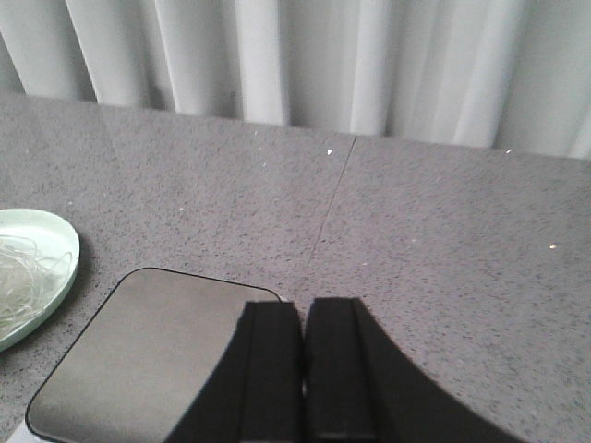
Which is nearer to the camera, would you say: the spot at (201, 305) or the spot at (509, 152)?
It's the spot at (201, 305).
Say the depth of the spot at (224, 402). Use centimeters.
It's 7 centimetres away.
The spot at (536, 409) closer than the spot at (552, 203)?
yes
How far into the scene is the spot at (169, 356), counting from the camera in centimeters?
Roughly 31 centimetres.
